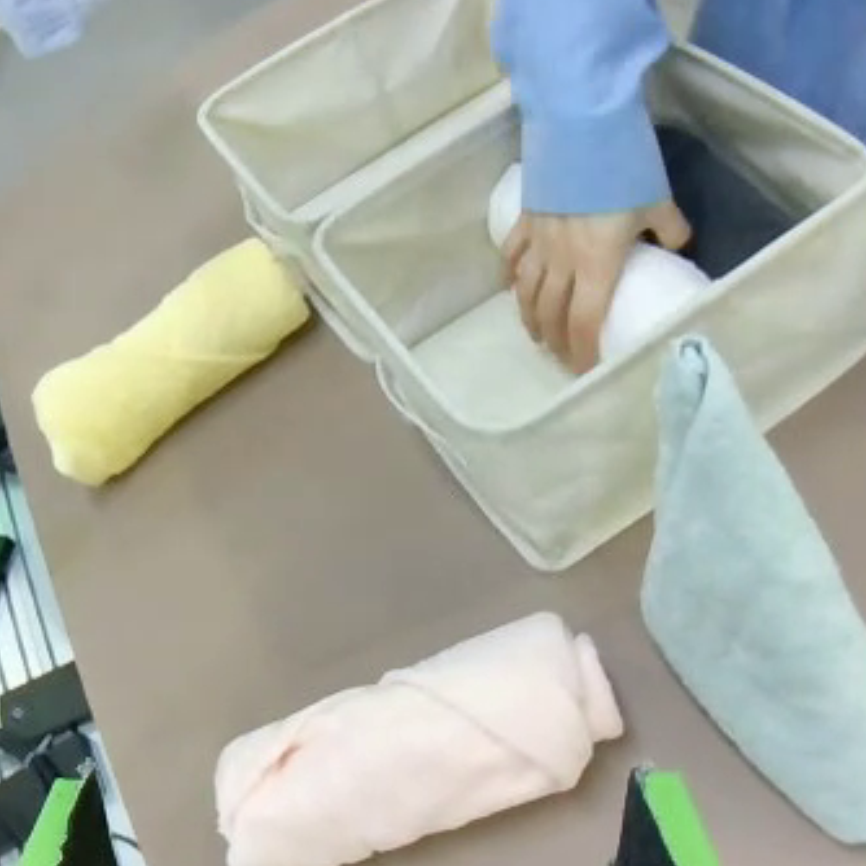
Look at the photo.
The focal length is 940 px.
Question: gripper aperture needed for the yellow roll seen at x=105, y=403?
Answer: About 7.6 cm, judging by the image.

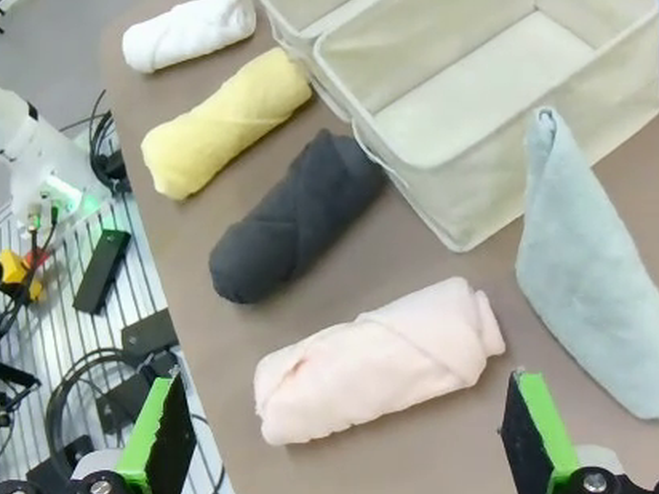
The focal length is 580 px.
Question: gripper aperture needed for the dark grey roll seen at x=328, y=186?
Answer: About 8.2 cm, judging by the image.

